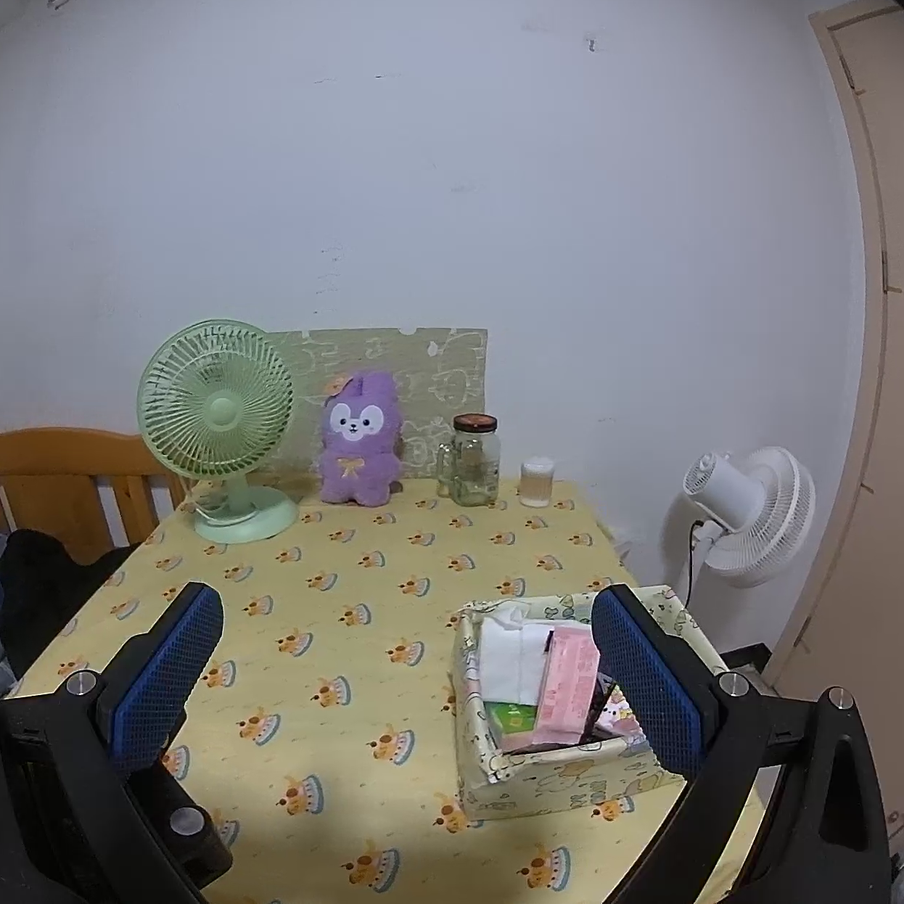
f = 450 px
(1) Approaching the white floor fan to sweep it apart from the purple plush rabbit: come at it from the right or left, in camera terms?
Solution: left
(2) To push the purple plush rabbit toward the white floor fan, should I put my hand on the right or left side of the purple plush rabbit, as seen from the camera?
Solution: left
